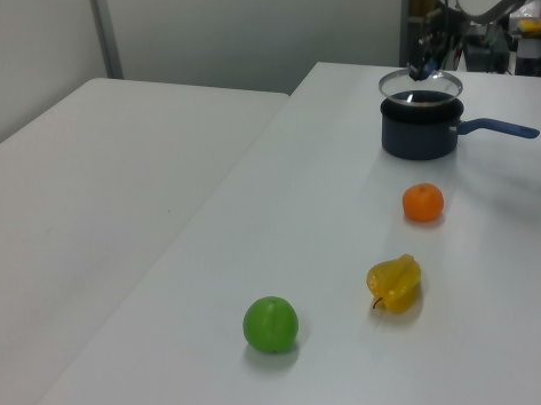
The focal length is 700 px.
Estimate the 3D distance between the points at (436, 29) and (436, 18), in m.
0.019
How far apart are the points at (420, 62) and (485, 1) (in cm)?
25.4
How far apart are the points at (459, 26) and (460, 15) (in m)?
0.026
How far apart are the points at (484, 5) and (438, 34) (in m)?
0.216
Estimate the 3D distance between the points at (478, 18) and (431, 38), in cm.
19.8
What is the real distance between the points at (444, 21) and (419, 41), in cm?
5.7
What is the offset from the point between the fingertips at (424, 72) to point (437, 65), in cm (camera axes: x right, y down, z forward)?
2.7, -1.6, 0.7
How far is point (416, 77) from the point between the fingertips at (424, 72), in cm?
3.9
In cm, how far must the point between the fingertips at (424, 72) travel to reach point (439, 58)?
3.9
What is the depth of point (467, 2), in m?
1.108
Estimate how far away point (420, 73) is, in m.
1.379
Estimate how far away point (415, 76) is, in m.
1.382
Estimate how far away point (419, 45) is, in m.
1.306
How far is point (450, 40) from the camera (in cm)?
134.4
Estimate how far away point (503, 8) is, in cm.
108.5
